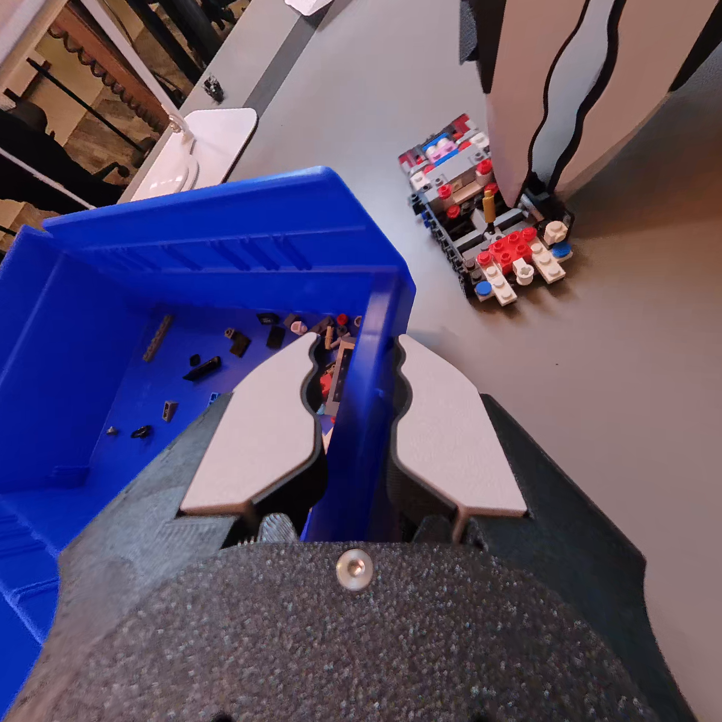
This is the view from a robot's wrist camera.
- Hey, which is nearer the camera, the spot at pixel (110, 235) or the spot at pixel (716, 517)?
- the spot at pixel (716, 517)
- Hey, which is nearer the camera, the spot at pixel (437, 670) or the blue bin near (234, 203)?
- the spot at pixel (437, 670)
- Hey, which is nearer the camera, the spot at pixel (38, 192) or the spot at pixel (51, 604)?
- the spot at pixel (51, 604)
- Hey, which is nearer the camera, the spot at pixel (546, 210) or the spot at pixel (704, 12)?
- the spot at pixel (704, 12)
